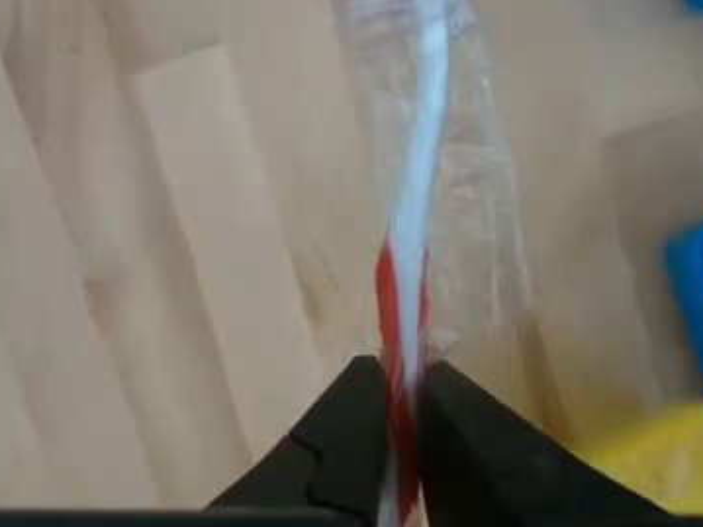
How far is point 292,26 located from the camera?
0.26m

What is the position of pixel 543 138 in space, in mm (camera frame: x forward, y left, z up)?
(265, -80, 52)

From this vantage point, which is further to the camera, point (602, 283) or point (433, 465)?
point (602, 283)

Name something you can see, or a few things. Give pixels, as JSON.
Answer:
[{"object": "red-and-white toothbrush", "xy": [416, 165]}]

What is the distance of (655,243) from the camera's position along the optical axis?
0.881 feet

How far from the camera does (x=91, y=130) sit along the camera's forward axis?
0.27 m

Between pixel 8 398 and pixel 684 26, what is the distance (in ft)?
1.09

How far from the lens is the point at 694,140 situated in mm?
263

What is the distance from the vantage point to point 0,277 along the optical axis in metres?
0.28

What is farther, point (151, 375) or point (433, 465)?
point (151, 375)

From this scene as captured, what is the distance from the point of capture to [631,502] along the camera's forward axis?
0.198 ft

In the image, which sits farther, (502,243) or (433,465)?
(502,243)

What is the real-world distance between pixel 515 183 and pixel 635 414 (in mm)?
114

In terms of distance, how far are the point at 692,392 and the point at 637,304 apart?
47mm

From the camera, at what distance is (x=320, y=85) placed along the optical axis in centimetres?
26.6

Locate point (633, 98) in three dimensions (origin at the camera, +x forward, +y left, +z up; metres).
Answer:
(0.262, -0.116, 0.068)

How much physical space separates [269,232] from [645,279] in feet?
0.53

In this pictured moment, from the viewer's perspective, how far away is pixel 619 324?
27.3 centimetres
